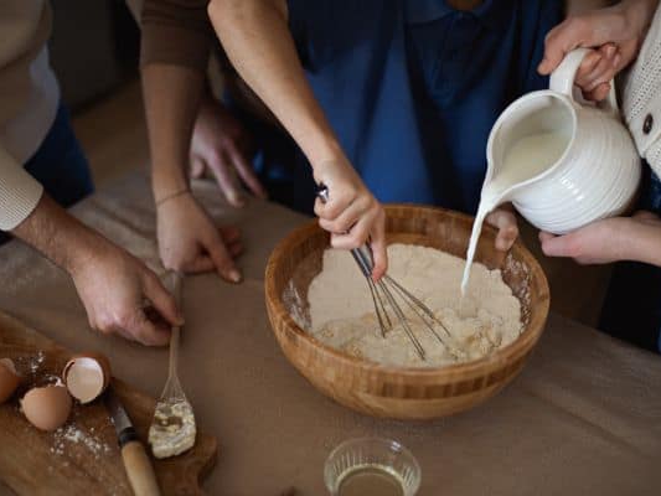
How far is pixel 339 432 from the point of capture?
3.03 ft

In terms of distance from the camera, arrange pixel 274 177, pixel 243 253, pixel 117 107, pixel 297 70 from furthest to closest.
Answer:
pixel 117 107, pixel 274 177, pixel 243 253, pixel 297 70

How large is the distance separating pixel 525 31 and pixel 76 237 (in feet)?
2.77

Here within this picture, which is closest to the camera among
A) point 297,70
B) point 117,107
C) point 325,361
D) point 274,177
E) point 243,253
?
point 325,361

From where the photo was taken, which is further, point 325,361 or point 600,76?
point 600,76

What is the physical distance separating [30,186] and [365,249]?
1.66 ft

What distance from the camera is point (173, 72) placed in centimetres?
129

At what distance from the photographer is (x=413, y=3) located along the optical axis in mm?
1185

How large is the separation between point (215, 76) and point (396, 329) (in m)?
1.39

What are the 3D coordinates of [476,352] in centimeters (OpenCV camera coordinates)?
(20, 14, 94)

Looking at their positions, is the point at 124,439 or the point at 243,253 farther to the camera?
the point at 243,253

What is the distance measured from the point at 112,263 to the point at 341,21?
569 mm

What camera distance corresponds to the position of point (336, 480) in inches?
33.0

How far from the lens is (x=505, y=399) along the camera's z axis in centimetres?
97

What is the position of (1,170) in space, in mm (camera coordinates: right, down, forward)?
(-472, -111, 1015)

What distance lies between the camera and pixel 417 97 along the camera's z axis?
1292 millimetres

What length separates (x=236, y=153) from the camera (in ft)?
4.90

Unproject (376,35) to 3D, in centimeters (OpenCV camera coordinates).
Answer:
(8, -37, 122)

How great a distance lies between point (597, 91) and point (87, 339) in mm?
854

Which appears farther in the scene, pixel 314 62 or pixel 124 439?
pixel 314 62

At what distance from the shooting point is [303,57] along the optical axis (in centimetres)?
128

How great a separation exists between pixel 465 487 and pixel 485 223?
0.40m

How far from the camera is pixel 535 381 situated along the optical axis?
1.00m
